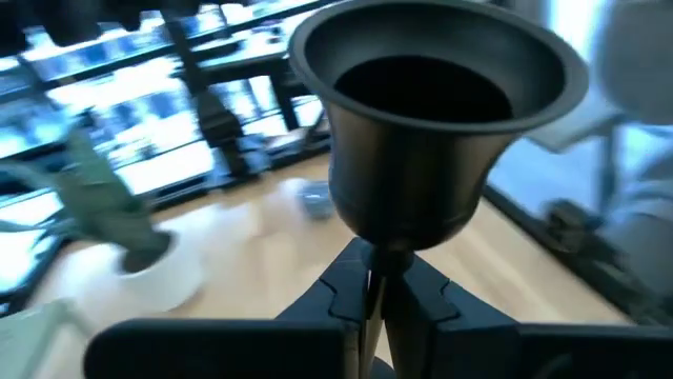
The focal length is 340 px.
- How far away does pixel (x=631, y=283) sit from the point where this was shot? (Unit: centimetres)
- approx. 34.5 centimetres
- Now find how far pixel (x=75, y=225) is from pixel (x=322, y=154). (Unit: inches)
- approx. 18.2 inches
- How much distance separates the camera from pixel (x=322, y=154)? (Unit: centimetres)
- approx. 73.9 centimetres
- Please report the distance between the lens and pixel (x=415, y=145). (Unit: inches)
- approx. 2.1 inches
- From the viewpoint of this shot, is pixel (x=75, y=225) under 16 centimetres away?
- no
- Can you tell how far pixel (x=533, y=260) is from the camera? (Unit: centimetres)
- approx. 40.1 centimetres
